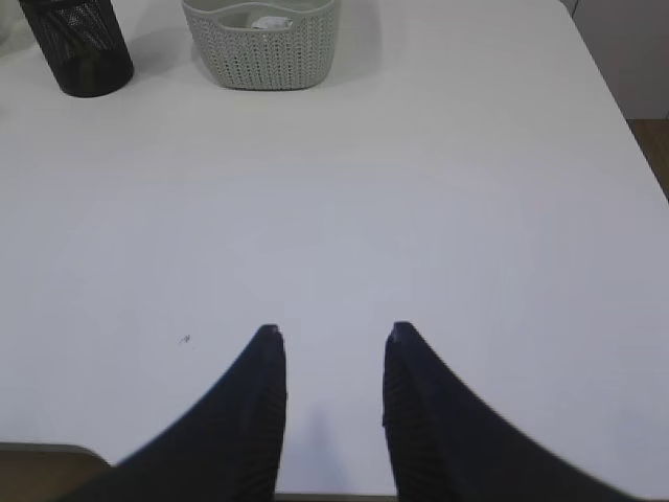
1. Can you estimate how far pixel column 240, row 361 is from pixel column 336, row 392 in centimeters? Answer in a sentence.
A string stretched from pixel column 336, row 392 to pixel column 240, row 361 would measure 25.5 centimeters.
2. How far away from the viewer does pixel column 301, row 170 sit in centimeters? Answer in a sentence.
The camera is separated from pixel column 301, row 170 by 46.7 centimeters.
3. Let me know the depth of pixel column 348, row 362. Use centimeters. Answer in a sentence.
The estimated depth of pixel column 348, row 362 from the camera is 35.1 centimeters.
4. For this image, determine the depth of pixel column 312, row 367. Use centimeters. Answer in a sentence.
Pixel column 312, row 367 sits 34.9 centimeters from the camera.
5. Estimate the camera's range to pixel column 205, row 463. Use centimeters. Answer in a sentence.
The range from the camera to pixel column 205, row 463 is 6.7 centimeters.
